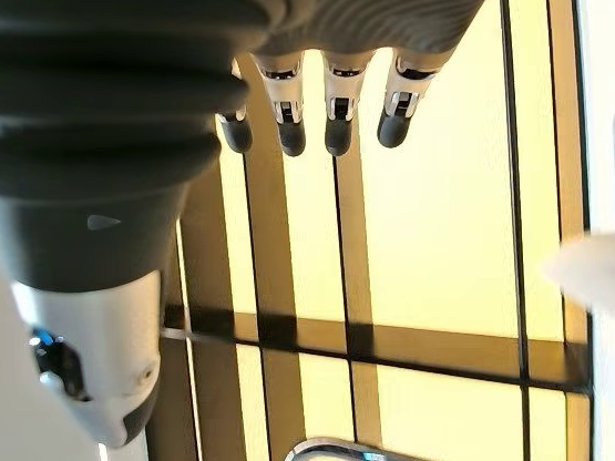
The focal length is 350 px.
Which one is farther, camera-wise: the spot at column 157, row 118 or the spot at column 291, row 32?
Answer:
spot at column 291, row 32
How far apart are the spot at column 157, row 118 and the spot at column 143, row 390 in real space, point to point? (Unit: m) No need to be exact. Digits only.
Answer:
0.06
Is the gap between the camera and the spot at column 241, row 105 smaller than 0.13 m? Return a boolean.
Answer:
true
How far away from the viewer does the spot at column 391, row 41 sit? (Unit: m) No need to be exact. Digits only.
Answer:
0.09
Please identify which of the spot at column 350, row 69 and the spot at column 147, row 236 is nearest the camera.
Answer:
spot at column 147, row 236
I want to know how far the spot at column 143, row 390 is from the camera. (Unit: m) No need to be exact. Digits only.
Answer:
0.08
